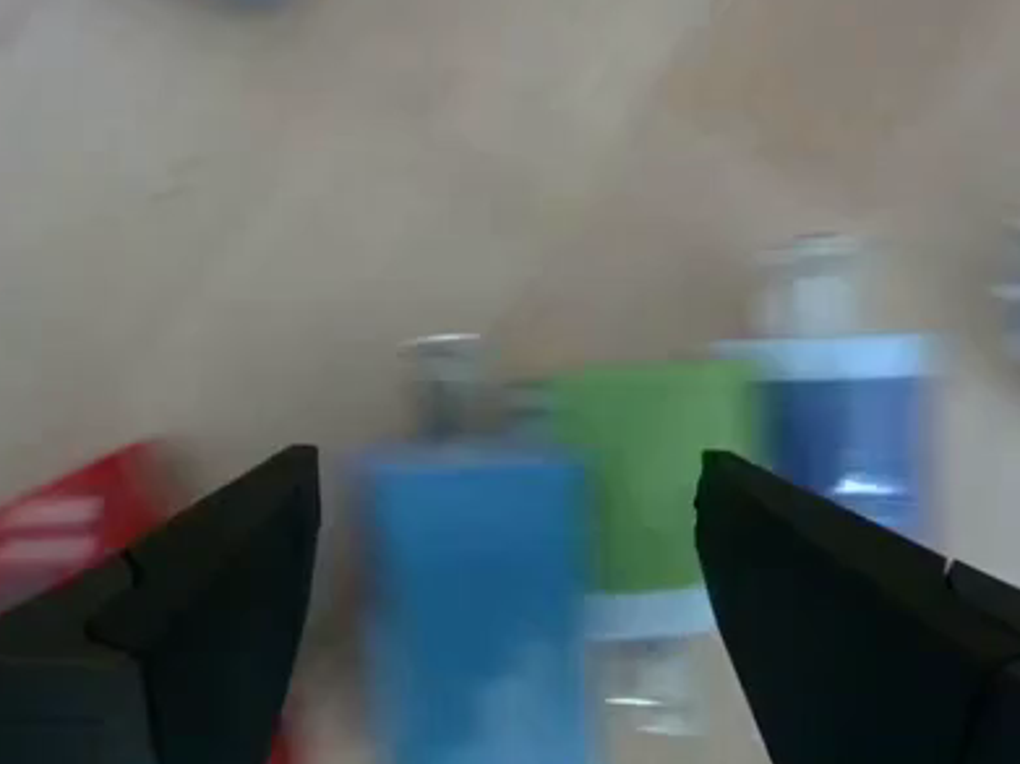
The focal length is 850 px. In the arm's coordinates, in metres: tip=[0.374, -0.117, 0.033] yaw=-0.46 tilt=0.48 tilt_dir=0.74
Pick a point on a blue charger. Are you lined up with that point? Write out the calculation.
Blue charger: pixel (470, 616)
Spot straight below the gripper: (503, 483)
Gap right in the picture ≈ -0.004 m
Gap up in the picture ≈ -0.017 m
Picture right, in the arm's axes = (cos(yaw), sin(yaw)) = (cos(-0.46), sin(-0.46)) = (0.896, -0.444)
Picture up, in the arm's axes = (-sin(yaw), cos(yaw)) = (0.444, 0.896)
Move = gap right · picture right + gap up · picture up = -0.004 · (0.896, -0.444) + (-0.017) · (0.444, 0.896) = (-0.011, -0.013) m
New position = tip + move = (0.374, -0.117) + (-0.011, -0.013) = (0.363, -0.130) m
Distance to move = √((-0.011)² + (-0.013)²) = 0.017 m
Lined up (within 0.02 m)? 0.017 < 0.02, so yes
